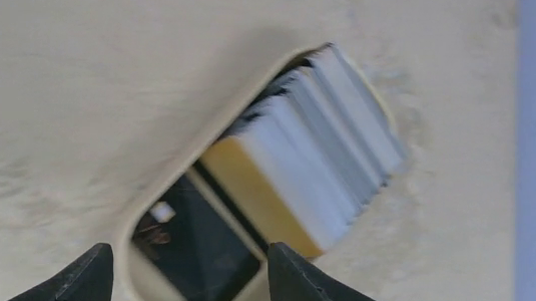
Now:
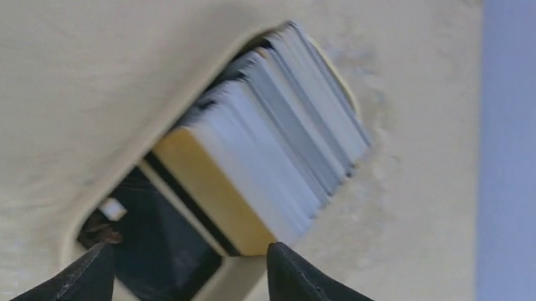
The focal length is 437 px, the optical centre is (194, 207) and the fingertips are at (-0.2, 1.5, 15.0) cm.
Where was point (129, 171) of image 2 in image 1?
[178, 177]
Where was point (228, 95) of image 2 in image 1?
[272, 108]
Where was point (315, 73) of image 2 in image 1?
[352, 91]
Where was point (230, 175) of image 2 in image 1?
[273, 181]
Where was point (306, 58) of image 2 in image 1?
[344, 77]
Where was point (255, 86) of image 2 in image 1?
[297, 100]
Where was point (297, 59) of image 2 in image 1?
[335, 77]
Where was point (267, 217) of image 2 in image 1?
[306, 223]
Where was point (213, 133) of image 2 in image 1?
[258, 143]
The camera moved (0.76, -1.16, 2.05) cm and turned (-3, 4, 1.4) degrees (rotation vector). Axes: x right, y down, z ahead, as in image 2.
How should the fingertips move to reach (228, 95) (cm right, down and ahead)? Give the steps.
Match in image 1: (272, 108)
Lens distortion: small
Without the rotation = (272, 108) rotated by (3, -4, -1.4) degrees = (239, 83)
Disparity in y = 83 - 95 = -12 px
Pixels from centre = 83 - 207 = -124 px
Depth = (focal length · move down - pixels from centre · move ahead) / disparity = (437 · (-1.16) - (-124) · 2.05) / (-12) = (-506.92 - (-254.2)) / (-12) = -252.72 / (-12) = 21.1 cm
Right of the camera = (x - centre x) · depth / focal length = (228 - 194) · 21.1 / 437 = 1.6 cm
Down from the camera = (y - centre y) · depth / focal length = (95 - 207) · 21.1 / 437 = -5.4 cm
Offset = (right, down, depth) - fingertips = (1.6, -5.4, 21.1) - (-0.2, 1.5, 15.0) = (1.8, -6.9, 6.1) cm
Would the fingertips close on that exact spot? no
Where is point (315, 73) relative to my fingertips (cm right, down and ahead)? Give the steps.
Match in image 1: (352, 91)
Lens distortion: small
Without the rotation = (352, 91) rotated by (3, -4, -1.4) degrees = (317, 66)
Disparity in y = 66 - 73 = -7 px, too small to triangulate
Depth by eye ≈ 23.3 cm
Right of the camera = (x - centre x) · depth / focal length = (315 - 194) · 23.3 / 437 = 6.5 cm
Down from the camera = (y - centre y) · depth / focal length = (73 - 207) · 23.3 / 437 = -7.1 cm
Offset = (right, down, depth) - fingertips = (6.5, -7.1, 23.3) - (-0.2, 1.5, 15.0) = (6.7, -8.6, 8.3) cm
Would the fingertips close on that exact spot? no
